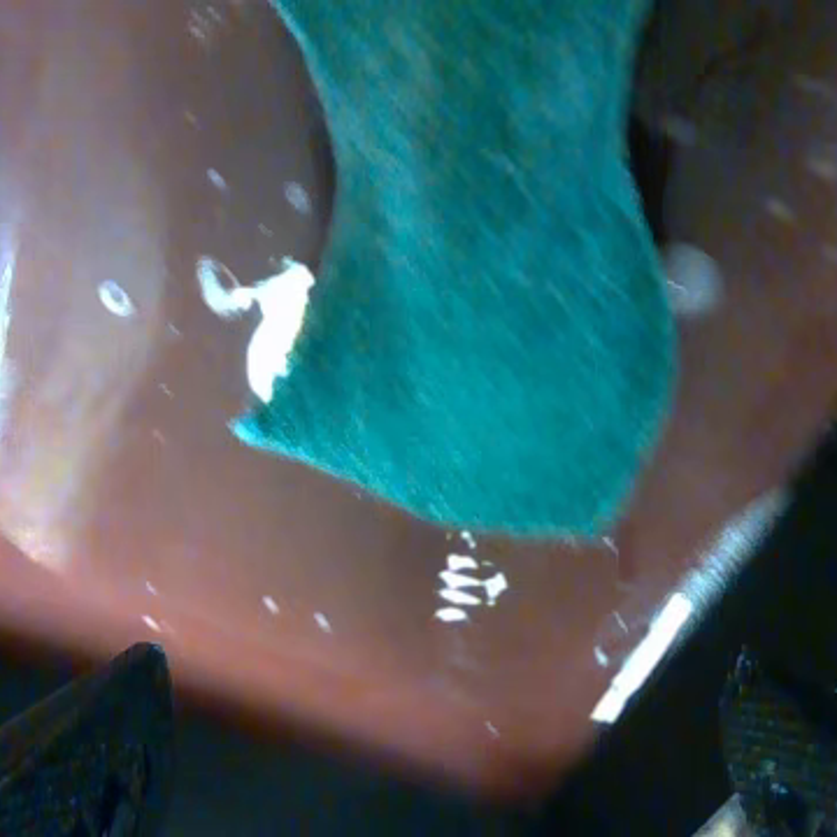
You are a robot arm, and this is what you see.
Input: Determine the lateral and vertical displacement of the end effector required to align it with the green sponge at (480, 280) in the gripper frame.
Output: 0.005 m to the right, 0.043 m up
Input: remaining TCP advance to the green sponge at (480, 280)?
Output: 0.035 m
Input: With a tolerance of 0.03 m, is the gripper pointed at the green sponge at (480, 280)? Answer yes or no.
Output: no
